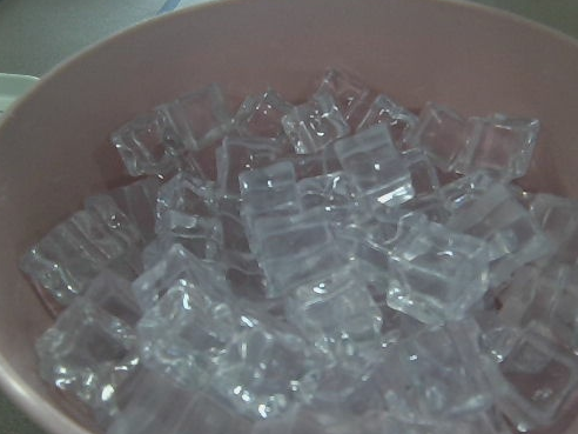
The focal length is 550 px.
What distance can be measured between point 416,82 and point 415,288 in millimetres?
101

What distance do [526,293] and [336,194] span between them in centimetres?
7.0

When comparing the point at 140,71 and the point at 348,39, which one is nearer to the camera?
the point at 140,71

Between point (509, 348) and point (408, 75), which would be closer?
point (509, 348)

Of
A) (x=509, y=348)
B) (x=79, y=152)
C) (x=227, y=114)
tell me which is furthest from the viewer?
(x=227, y=114)

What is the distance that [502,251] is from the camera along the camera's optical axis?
174mm

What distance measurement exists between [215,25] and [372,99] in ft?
0.234

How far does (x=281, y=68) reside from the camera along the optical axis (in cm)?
23.3

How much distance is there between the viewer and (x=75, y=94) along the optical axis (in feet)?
0.616

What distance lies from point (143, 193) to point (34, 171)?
35 mm

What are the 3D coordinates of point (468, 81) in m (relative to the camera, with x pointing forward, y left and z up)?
(0.215, -0.070, 0.053)

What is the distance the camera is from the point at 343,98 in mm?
235

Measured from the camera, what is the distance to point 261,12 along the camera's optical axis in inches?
8.76

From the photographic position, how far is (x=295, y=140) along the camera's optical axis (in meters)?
0.221

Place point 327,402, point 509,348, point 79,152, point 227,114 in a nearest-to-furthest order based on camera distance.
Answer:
point 327,402
point 509,348
point 79,152
point 227,114

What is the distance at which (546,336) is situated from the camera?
0.504 ft

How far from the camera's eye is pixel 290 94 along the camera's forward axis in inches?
9.34

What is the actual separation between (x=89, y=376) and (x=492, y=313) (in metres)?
0.117

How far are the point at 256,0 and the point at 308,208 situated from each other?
9.0 cm

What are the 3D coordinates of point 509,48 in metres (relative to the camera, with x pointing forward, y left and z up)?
(0.202, -0.081, 0.062)

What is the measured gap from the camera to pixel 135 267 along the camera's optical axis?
6.62 inches

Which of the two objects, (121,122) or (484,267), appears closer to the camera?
(484,267)

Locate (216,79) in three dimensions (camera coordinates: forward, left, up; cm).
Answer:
(22.7, 2.9, 5.6)
